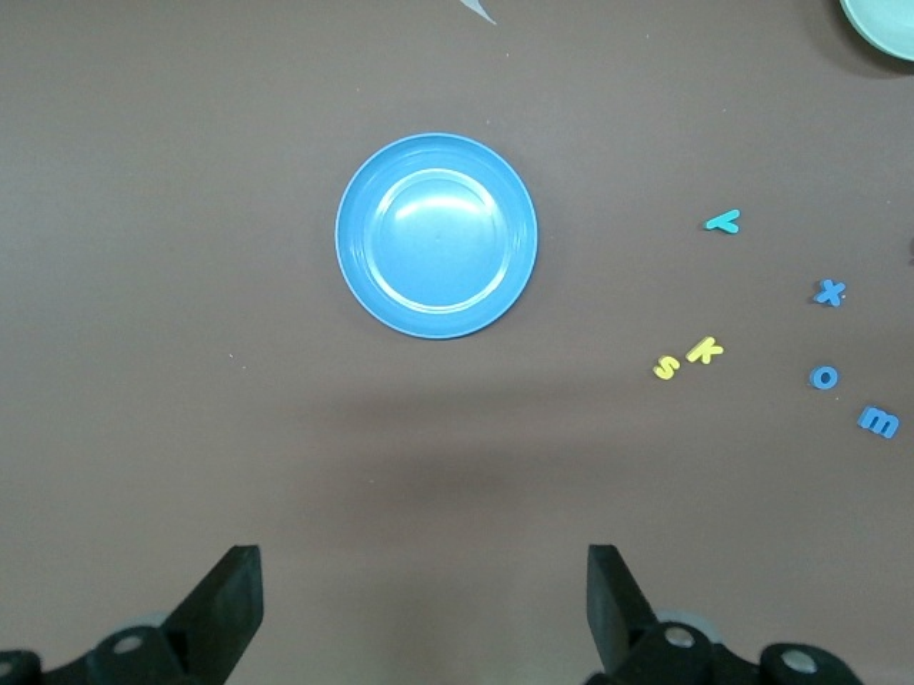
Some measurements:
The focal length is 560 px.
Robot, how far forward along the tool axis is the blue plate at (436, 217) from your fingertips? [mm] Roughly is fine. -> ~406 mm
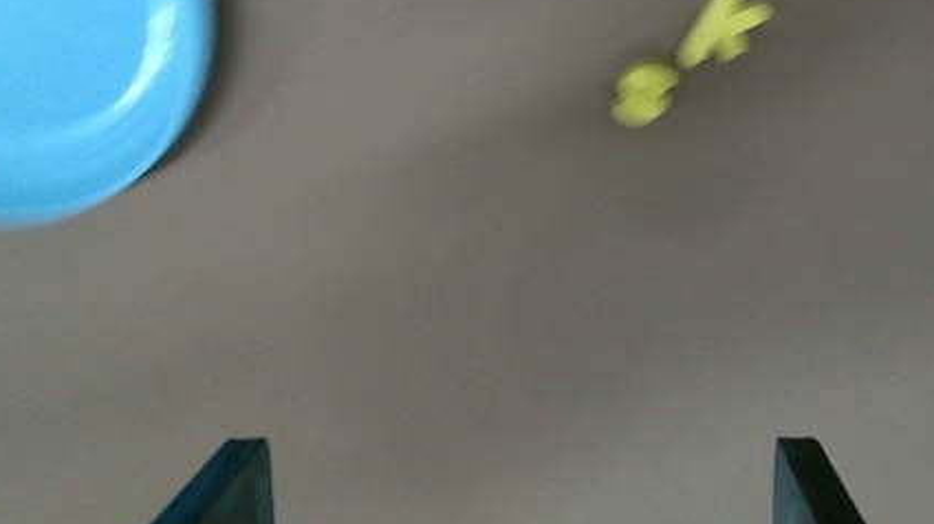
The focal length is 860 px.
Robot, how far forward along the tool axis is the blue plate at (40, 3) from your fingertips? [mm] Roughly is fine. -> ~180 mm
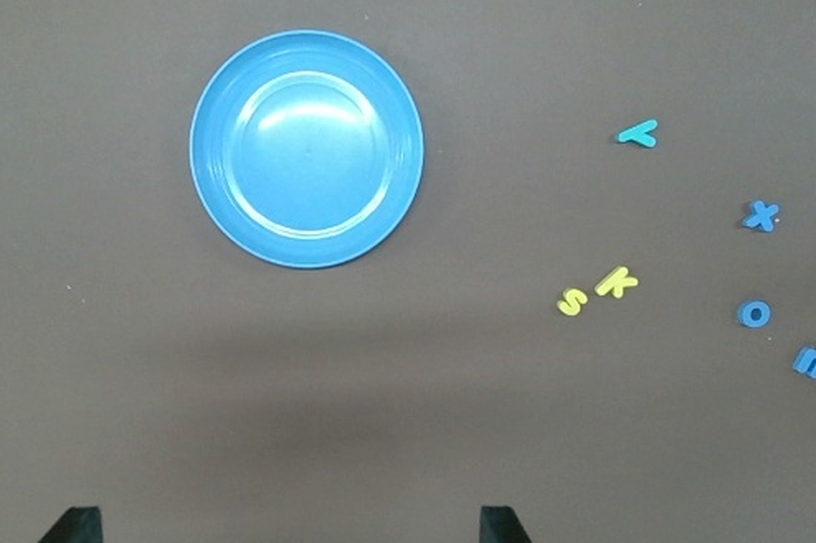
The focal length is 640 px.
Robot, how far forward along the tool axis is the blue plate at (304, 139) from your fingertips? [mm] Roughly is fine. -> ~407 mm
